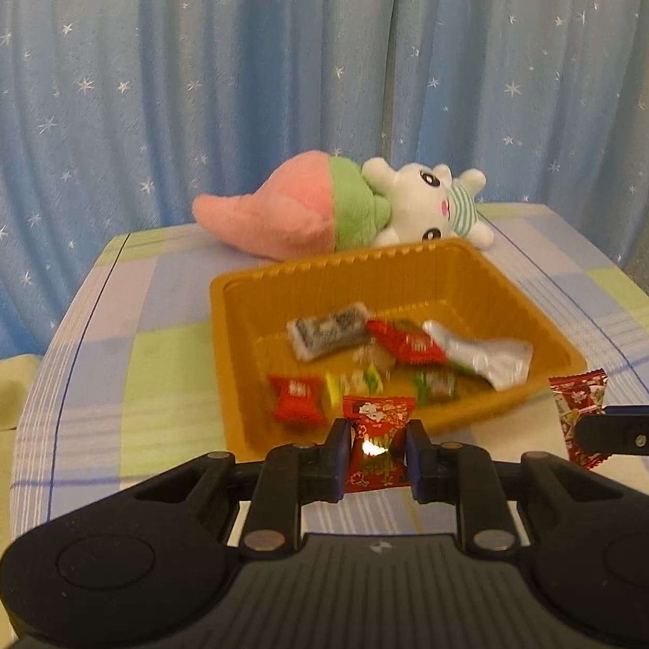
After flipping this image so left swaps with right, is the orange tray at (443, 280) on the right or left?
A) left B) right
A
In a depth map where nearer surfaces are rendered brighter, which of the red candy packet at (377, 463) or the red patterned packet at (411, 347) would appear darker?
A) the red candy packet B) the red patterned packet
B
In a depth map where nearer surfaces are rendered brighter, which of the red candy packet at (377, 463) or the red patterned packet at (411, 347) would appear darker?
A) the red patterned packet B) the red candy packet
A
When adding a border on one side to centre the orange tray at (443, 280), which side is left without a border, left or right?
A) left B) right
A
